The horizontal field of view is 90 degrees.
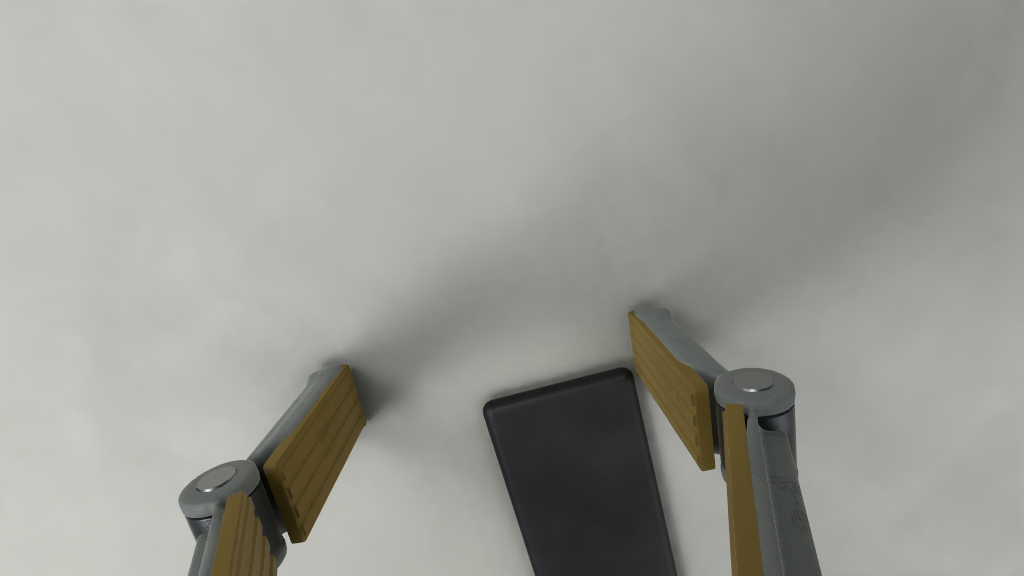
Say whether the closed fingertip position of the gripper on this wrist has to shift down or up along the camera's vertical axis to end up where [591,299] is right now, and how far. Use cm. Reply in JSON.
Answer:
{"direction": "up", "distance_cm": 2.8}

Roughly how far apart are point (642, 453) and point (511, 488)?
0.05 meters

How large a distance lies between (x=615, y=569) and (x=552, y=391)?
8.1cm

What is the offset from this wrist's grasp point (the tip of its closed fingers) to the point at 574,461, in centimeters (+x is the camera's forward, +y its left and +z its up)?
(1.6, -2.9, -3.0)

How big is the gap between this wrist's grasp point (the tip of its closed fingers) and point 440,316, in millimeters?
30

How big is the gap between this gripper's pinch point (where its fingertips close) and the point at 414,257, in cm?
5.0

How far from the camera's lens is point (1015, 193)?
17.0cm

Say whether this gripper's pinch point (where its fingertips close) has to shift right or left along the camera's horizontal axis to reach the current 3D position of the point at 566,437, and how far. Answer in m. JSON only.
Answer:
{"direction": "right", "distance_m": 0.025}

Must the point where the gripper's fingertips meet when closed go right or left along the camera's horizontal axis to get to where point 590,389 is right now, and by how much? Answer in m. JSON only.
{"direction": "right", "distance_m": 0.033}

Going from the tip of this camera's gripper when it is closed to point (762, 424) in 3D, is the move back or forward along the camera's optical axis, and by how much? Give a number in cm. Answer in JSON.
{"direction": "back", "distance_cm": 5.8}

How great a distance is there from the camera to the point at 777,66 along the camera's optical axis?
0.514 ft

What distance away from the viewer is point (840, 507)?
0.20m

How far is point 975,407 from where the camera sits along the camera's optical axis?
193 mm

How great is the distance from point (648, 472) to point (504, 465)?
0.05 meters

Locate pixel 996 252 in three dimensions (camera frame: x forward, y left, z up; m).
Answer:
(0.176, -0.166, 0.012)

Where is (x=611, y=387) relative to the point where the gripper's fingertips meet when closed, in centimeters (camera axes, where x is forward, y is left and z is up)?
(0.8, -4.0, -0.2)

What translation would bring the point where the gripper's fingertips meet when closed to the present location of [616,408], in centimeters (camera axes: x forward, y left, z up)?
(1.0, -4.3, -1.0)

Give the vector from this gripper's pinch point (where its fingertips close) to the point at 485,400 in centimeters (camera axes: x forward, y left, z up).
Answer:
(1.7, 0.4, -0.9)

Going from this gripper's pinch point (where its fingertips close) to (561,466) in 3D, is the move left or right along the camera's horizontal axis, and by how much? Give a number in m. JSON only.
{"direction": "right", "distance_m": 0.024}

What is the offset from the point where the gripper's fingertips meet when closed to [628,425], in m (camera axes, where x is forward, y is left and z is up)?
(0.012, -0.047, -0.016)
